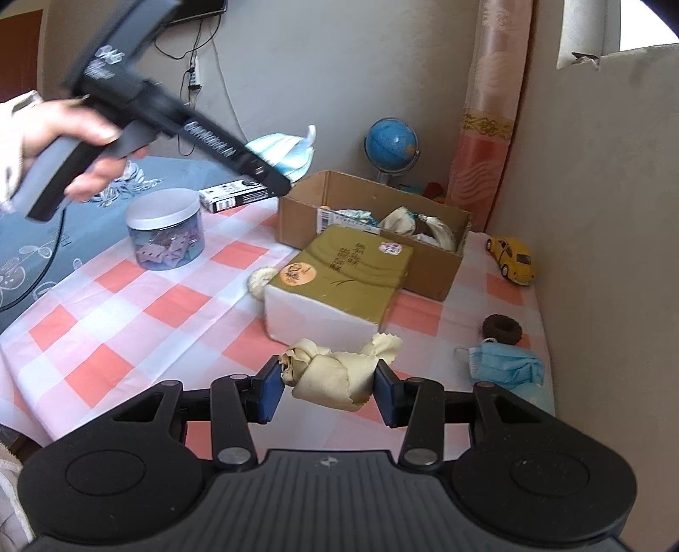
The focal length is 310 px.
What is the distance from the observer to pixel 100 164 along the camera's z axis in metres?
0.162

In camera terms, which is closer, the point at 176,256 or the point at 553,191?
the point at 176,256

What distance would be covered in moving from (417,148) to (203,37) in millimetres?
1256

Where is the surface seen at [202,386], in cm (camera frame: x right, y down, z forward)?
(-9.9, 7.4, 22.7)

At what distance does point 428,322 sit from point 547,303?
0.181 meters

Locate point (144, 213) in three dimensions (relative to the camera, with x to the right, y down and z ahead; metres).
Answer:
(-0.216, -0.091, 0.317)

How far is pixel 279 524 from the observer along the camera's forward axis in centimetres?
3.9

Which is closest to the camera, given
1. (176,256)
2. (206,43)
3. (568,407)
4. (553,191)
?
(568,407)

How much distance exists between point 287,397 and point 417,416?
17.4 centimetres

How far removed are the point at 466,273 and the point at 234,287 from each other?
0.296 meters

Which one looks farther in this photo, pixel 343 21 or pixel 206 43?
pixel 206 43

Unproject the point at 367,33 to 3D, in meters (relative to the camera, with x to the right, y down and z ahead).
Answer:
(0.156, -1.053, 0.966)

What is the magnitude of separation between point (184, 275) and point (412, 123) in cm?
115.9

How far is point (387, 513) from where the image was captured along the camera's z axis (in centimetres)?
4.2

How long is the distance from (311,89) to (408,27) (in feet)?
1.680

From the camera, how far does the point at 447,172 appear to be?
1196 millimetres

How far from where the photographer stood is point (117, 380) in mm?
214

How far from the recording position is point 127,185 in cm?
74.8

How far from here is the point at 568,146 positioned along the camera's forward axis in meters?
0.340

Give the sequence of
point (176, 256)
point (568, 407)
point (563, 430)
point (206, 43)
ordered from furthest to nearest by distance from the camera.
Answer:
point (206, 43)
point (176, 256)
point (568, 407)
point (563, 430)

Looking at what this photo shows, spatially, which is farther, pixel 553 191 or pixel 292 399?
pixel 553 191

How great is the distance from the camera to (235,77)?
1.244m

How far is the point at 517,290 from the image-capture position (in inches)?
15.03
